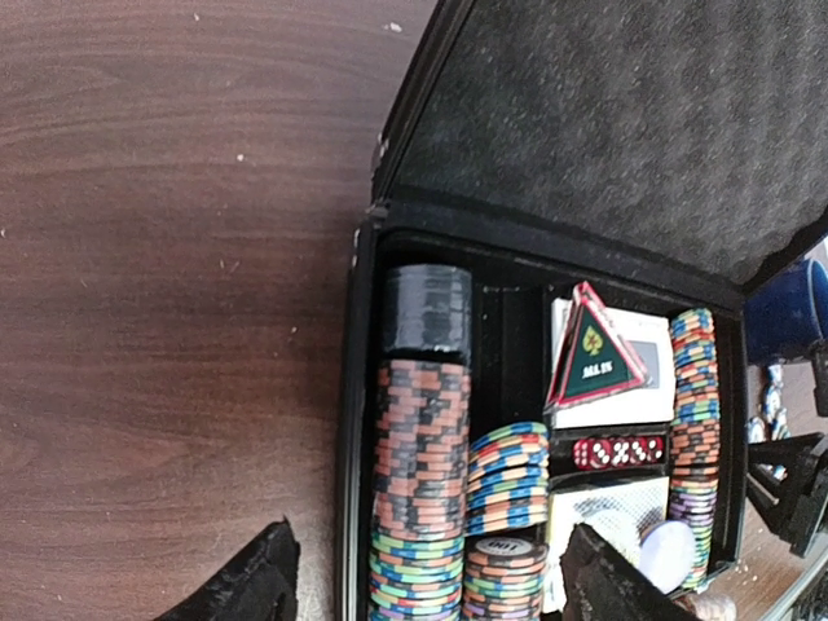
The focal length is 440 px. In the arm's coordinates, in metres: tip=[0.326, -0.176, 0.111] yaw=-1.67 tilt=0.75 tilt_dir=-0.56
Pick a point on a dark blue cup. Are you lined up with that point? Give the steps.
Dark blue cup: pixel (785, 316)
Spot straight below the gripper: (357, 498)
Gap right in the image ~ 0.328 m
Gap up in the image ~ 0.099 m
Image right, in the arm's axes = (cos(yaw), sin(yaw)) = (cos(-1.67), sin(-1.67)) = (-0.099, -0.995)
Image up, in the arm's axes = (-sin(yaw), cos(yaw)) = (0.995, -0.099)
Move = gap right * image right + gap up * image up = 0.328 * (-0.099, -0.995) + 0.099 * (0.995, -0.099) = (0.066, -0.336) m
Target = tip + move = (0.326, -0.176) + (0.066, -0.336) = (0.392, -0.512) m
Distance to move = sqrt(0.066**2 + (-0.336)**2) = 0.342 m
Lined up (within 0.02 m)? 0.342 >= 0.02, so no
